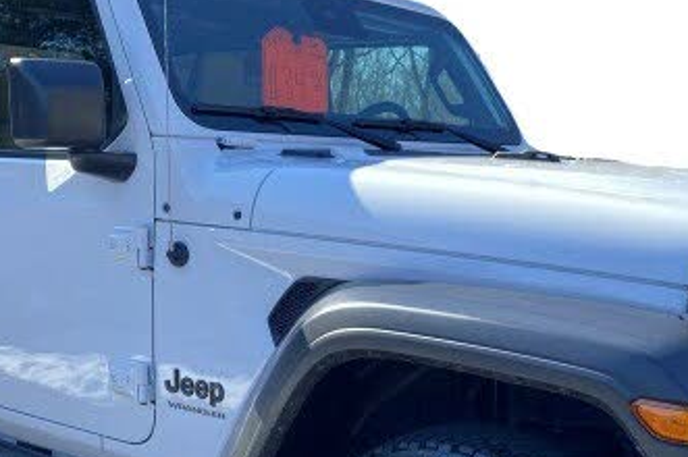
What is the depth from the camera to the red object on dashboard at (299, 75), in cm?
355.3
